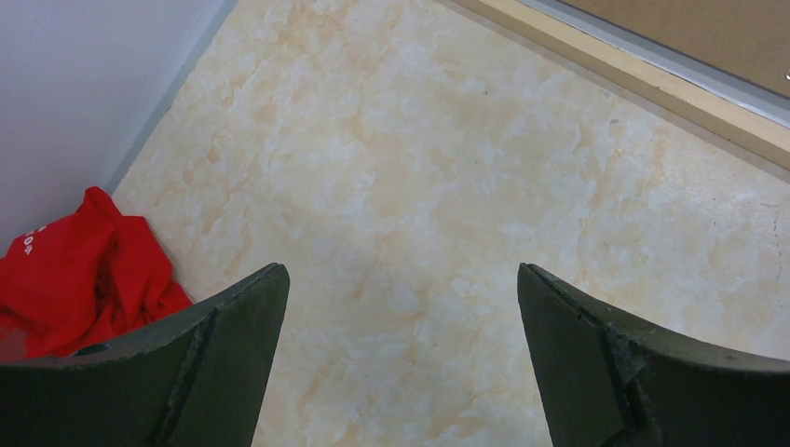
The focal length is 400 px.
Query: So is the plain brown cardboard backing board at pixel (x=728, y=33) left of the fingers, or right of them?
Result: It's right for the plain brown cardboard backing board at pixel (x=728, y=33).
Query: Quick check: fingertips to the cloth at pixel (x=88, y=286), along the approach axis, how far, in cm?
Result: That'd be 11.4 cm.
Query: How far is the plain brown cardboard backing board at pixel (x=728, y=33) beyond where the jaws currently end, along the gripper axis, in cm?
Result: Close to 23.7 cm.
